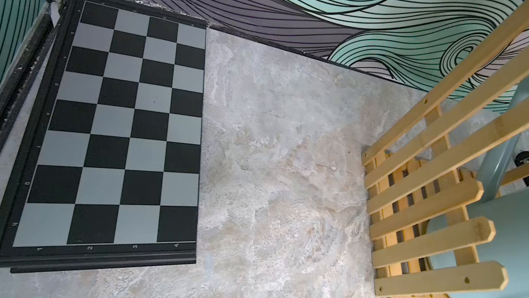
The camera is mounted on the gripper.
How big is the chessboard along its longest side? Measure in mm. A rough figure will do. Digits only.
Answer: 314
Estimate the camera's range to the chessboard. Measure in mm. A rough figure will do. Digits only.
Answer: 242
